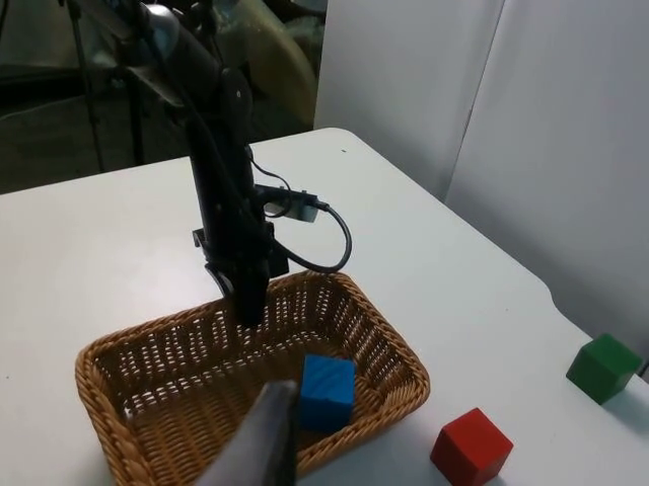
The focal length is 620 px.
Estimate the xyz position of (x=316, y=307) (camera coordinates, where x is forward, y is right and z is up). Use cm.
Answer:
(70.7, -0.7, -5.3)

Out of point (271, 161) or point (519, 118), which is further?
point (271, 161)

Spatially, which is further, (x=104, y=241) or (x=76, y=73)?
(x=76, y=73)

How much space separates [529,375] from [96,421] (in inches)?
18.54

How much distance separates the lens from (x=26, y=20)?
234.6 cm

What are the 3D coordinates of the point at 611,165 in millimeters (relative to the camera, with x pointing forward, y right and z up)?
(778, 360, 119)

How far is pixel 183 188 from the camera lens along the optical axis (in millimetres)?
913

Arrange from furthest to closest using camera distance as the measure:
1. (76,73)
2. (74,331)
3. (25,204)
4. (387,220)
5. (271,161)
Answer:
(76,73)
(271,161)
(387,220)
(25,204)
(74,331)

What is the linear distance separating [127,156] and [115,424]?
6.536 feet

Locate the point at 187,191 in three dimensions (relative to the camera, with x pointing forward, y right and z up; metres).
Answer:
(0.909, -0.200, 0.102)

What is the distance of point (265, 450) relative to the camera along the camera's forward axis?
8.9cm

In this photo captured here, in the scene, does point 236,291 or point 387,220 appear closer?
point 236,291

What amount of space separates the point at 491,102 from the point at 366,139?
32.2 cm

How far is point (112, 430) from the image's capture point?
0.517 metres

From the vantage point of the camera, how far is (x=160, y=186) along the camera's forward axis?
90.9cm

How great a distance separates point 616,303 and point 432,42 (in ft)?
1.556

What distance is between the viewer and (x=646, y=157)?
73.8cm

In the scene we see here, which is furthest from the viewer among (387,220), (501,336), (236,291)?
(387,220)

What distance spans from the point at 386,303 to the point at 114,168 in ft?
5.834

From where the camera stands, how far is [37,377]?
2.047ft

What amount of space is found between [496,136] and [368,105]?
30.5 cm

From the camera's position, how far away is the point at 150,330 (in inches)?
23.55

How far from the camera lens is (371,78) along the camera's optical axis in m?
1.119
